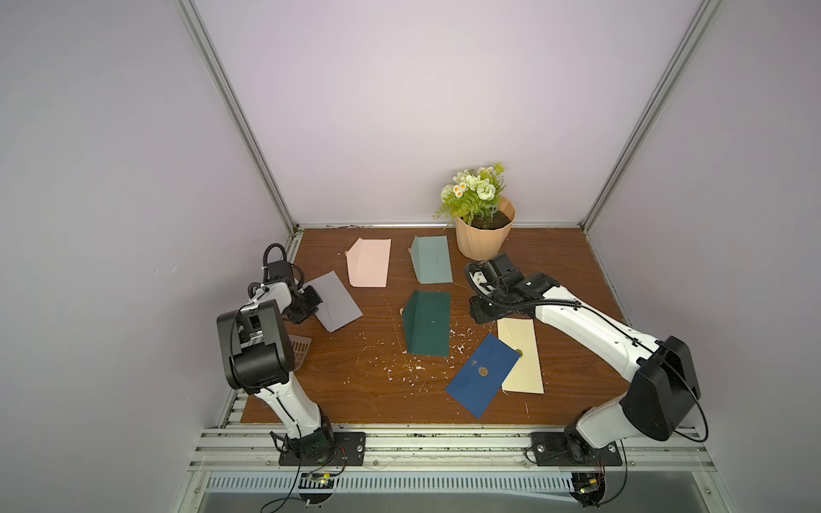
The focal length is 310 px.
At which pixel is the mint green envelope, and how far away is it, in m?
(431, 255), 1.136 m
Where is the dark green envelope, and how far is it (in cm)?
(426, 313), 99.9 cm
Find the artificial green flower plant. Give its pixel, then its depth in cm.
(472, 197), 90.0 cm
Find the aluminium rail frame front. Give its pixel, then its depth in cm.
(389, 449), 76.6 cm
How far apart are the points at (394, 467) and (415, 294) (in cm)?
48.2
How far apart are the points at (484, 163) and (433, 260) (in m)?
0.378
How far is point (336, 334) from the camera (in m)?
0.944
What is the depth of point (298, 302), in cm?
82.4
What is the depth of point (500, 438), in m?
0.783
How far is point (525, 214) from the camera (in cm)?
121.5
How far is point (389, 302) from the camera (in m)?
1.022
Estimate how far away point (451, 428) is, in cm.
79.0
